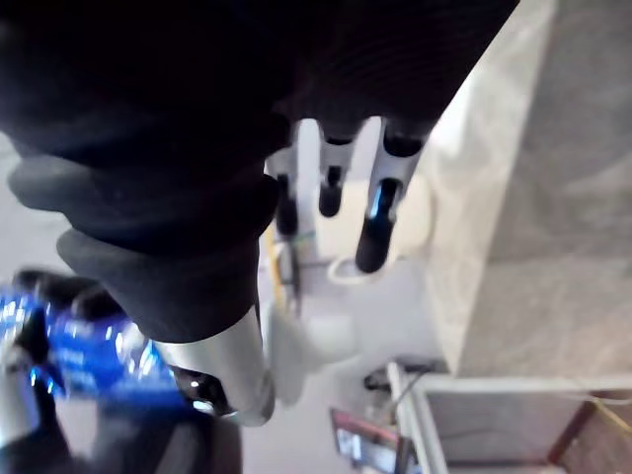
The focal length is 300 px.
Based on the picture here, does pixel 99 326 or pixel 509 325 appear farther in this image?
pixel 509 325

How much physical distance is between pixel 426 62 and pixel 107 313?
0.620 ft

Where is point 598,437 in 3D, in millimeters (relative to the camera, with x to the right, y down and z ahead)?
(1010, 655, 998)

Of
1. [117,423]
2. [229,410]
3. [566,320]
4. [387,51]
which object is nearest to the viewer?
[387,51]

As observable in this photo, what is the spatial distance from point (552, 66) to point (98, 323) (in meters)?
0.289

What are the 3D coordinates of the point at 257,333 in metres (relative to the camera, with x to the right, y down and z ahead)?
(-0.016, 0.027, 0.095)

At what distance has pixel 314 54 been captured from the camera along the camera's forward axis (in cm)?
5.8

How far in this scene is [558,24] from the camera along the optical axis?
0.153m

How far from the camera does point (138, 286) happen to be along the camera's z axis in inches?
2.55

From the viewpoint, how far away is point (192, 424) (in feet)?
0.489

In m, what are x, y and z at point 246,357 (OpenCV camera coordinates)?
(-0.019, 0.034, 0.092)

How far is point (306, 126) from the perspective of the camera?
2.088 ft

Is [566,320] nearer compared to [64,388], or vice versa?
[64,388]

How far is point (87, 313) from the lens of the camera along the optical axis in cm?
16.2

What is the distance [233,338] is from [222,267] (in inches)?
1.04

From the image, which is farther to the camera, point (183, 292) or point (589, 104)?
point (589, 104)

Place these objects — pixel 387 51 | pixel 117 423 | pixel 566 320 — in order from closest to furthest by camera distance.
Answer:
pixel 387 51, pixel 117 423, pixel 566 320

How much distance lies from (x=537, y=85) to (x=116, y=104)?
0.218m

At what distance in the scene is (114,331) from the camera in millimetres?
154

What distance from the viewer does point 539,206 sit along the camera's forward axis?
0.212 m

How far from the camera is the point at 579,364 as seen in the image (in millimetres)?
297

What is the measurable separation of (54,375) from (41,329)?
26 mm

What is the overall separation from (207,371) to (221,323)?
0.019m
